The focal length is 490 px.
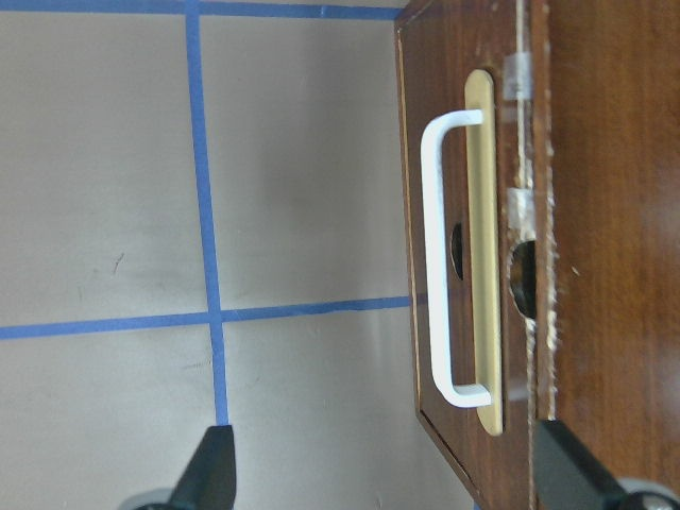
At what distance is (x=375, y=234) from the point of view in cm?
42.3

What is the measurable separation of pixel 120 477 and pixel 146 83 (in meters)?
0.32

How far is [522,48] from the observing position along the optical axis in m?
0.22

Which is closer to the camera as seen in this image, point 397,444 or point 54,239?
point 54,239

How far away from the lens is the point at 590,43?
0.21 meters

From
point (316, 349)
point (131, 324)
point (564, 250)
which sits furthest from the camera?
point (316, 349)

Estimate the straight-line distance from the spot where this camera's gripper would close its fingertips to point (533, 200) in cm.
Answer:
13.1

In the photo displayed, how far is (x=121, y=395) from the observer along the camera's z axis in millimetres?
405

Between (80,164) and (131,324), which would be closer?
(80,164)

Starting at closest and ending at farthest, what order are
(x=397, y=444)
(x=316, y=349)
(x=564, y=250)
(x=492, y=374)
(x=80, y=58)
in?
(x=564, y=250) < (x=492, y=374) < (x=80, y=58) < (x=316, y=349) < (x=397, y=444)

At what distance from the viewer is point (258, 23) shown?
0.38 meters

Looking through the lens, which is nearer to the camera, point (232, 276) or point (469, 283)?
point (469, 283)

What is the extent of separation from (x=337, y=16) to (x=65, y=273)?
293 millimetres

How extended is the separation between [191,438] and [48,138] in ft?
0.87

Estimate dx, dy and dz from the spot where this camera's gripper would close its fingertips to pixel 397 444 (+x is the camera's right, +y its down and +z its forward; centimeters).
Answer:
(3.9, 11.8, 30.0)

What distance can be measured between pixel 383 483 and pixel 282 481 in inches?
3.76

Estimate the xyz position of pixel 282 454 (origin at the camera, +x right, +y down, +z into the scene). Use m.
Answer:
(-0.054, 0.176, 0.440)

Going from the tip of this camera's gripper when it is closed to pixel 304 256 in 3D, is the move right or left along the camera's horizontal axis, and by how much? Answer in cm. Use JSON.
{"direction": "left", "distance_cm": 4.5}

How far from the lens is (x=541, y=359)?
238mm

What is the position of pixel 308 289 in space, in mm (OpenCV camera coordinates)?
(-29, 28, 420)

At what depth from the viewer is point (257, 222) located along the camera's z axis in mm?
403

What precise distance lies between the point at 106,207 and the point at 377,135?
223 millimetres

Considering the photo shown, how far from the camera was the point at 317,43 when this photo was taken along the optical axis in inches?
15.37

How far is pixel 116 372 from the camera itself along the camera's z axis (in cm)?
40.1

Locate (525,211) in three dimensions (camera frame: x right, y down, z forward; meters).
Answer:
(0.087, -0.022, 0.236)

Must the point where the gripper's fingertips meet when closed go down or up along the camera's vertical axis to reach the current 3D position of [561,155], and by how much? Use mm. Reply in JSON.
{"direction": "up", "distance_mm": 102}

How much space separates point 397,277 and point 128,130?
0.25 metres
